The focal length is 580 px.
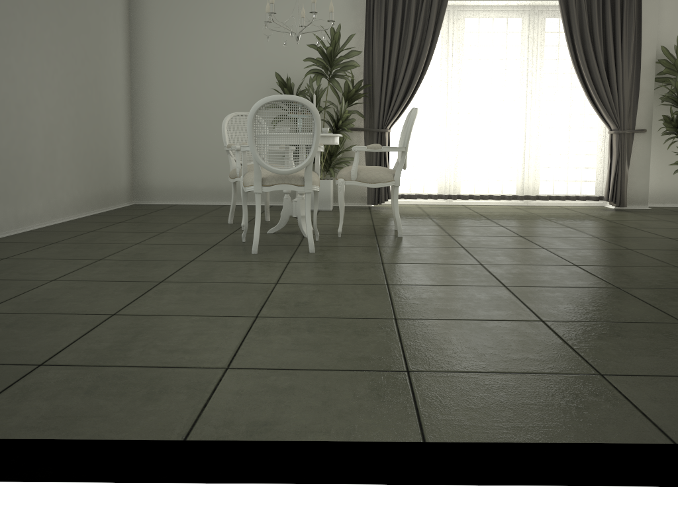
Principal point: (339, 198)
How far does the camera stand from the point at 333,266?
3554 millimetres

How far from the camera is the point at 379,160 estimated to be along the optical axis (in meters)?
6.97

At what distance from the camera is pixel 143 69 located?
723 centimetres

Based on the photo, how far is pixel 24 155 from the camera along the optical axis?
4.93 m

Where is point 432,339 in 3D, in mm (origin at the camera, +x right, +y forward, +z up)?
(350, 2197, -530)

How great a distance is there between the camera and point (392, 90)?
22.9 feet

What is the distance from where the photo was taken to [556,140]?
23.3ft

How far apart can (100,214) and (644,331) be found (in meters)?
5.38

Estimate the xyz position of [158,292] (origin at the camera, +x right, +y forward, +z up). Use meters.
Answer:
(-0.89, 2.89, -0.46)

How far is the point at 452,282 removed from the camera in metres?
3.14

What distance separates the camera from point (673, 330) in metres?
2.33

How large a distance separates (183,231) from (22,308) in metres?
2.43

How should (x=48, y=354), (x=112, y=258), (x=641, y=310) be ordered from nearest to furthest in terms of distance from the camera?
1. (x=48, y=354)
2. (x=641, y=310)
3. (x=112, y=258)

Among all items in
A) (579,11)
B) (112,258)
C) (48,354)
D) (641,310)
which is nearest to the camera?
(48,354)

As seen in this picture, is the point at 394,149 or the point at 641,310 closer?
the point at 641,310

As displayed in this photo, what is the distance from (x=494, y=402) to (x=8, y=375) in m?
1.49

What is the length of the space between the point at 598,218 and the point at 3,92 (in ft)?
18.6

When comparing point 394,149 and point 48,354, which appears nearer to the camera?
point 48,354

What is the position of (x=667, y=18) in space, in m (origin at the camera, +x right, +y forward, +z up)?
(4.09, 7.29, 2.25)

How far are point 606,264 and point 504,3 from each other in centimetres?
432

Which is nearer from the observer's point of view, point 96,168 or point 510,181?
point 96,168

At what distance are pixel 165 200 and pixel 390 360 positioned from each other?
590 centimetres

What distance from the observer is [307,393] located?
171 cm
